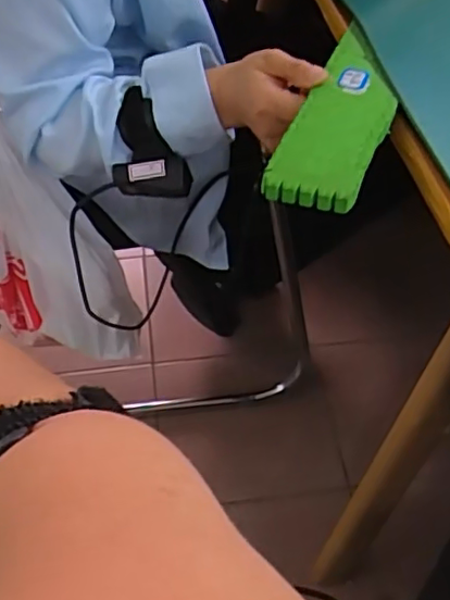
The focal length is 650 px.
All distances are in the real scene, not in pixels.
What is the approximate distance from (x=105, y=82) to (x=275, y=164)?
309 millimetres

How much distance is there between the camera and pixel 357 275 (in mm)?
1234

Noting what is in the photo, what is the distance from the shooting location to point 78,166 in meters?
0.67

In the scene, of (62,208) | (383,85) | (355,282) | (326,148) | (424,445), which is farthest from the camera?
(355,282)

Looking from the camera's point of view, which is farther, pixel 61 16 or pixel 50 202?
pixel 50 202

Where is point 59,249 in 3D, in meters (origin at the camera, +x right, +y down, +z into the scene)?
(-0.214, -0.065, 0.844)

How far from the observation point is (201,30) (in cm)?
71.5

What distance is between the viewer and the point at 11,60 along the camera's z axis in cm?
62.5

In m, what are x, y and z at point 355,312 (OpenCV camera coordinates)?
(0.260, 0.025, 1.278)

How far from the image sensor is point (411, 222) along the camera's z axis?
1.12 metres

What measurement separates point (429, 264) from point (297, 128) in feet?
2.55

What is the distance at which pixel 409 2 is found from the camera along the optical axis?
748 millimetres

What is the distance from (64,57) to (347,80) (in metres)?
0.29

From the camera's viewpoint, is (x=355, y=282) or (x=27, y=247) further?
(x=355, y=282)

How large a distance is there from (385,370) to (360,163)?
0.93 metres

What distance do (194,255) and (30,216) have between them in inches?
9.56

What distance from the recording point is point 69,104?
0.63 meters

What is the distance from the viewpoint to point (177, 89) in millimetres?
605

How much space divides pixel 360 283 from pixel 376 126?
81.0 centimetres

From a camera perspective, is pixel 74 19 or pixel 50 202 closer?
pixel 74 19

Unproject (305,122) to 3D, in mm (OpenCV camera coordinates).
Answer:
(58, -126, 462)

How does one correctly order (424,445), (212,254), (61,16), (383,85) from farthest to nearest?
(212,254)
(424,445)
(61,16)
(383,85)

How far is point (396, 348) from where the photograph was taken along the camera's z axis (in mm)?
1266
